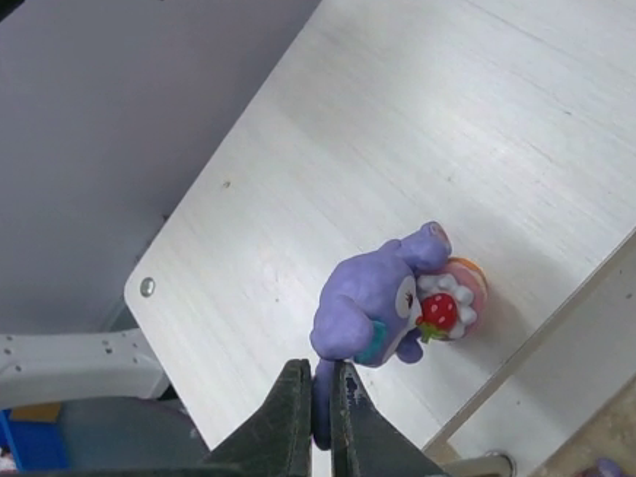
- For the surface at x=99, y=423 and the surface at x=346, y=143, which is farther from the camera?
1) the surface at x=99, y=423 2) the surface at x=346, y=143
- 1
- From the camera's viewpoint, is the surface at x=349, y=78 closer in than the surface at x=454, y=229?
1) No 2) Yes
- 1
- What's the range from the camera to the surface at x=229, y=184?
1) 20 inches 2) 12 inches
- 2
- Where along the depth axis is the surface at x=477, y=293, counting from the camera?
1) 5 inches 2) 4 inches 3) 8 inches 4) 3 inches
- 3
- i need the depth for the surface at x=289, y=123
1) 3 inches 2) 24 inches 3) 6 inches 4) 12 inches
- 4
